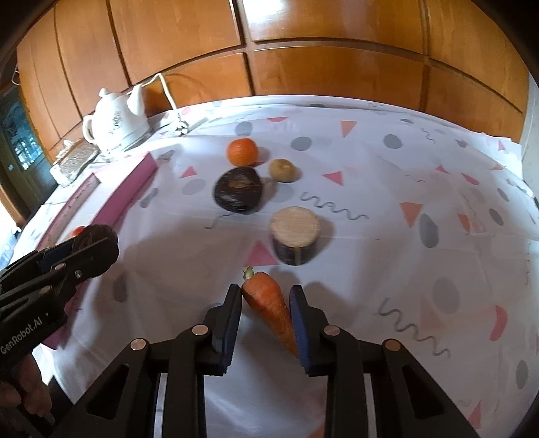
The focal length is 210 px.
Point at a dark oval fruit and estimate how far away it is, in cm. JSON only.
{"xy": [238, 190], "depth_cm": 18.6}
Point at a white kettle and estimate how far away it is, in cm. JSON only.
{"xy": [118, 122], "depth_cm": 34.5}
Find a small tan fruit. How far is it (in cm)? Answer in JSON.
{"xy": [283, 170], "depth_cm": 20.9}
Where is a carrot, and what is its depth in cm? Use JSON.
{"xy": [261, 291], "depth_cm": 11.2}
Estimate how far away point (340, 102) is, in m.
0.34
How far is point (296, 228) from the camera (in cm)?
14.4
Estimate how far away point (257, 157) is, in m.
0.24
